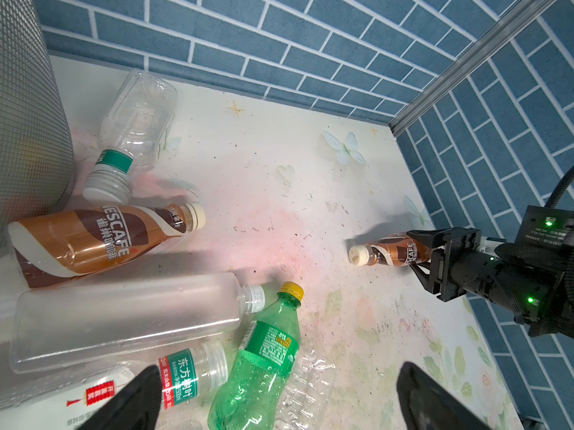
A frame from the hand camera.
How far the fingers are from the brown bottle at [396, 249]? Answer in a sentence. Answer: The gap is 37.7 cm.
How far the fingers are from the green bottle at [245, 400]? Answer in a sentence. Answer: The gap is 16.8 cm.
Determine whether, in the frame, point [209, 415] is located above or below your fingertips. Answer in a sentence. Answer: Point [209, 415] appears below the fingertips in the frame.
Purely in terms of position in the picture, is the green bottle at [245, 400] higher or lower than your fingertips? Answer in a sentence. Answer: The green bottle at [245, 400] is lower in the picture.
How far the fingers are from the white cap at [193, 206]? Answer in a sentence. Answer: The gap is 23.7 cm.
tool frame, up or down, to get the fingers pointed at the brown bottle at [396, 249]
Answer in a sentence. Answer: Go down.
